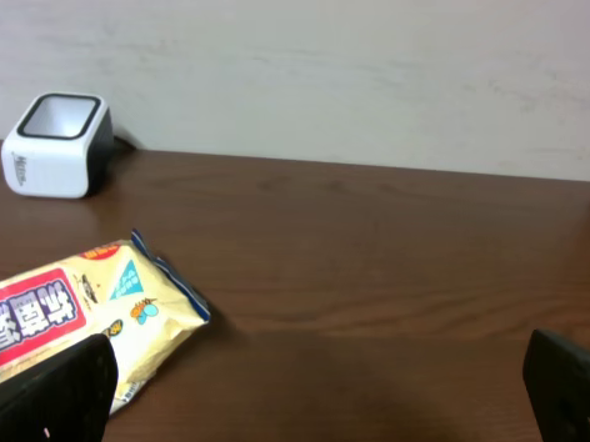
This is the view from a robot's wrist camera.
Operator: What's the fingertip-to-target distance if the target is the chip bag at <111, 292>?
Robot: Close to 221 millimetres.
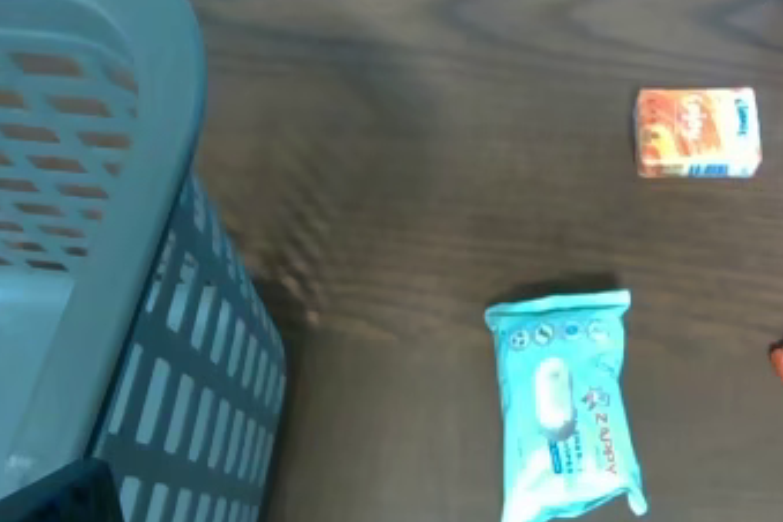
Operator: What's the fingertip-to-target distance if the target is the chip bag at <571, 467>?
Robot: Close to 314 millimetres.
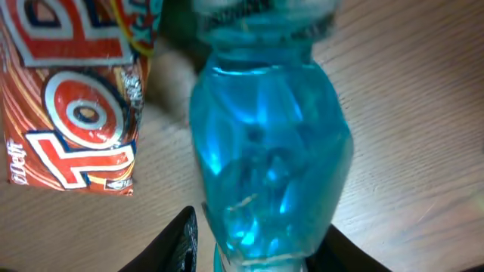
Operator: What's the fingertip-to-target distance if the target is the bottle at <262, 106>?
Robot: Close to 46 millimetres.
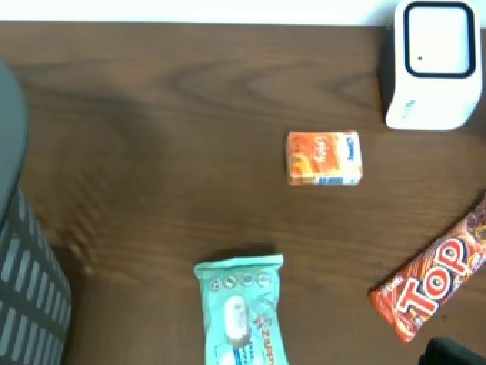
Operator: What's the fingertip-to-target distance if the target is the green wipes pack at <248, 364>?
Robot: Close to 320 millimetres.
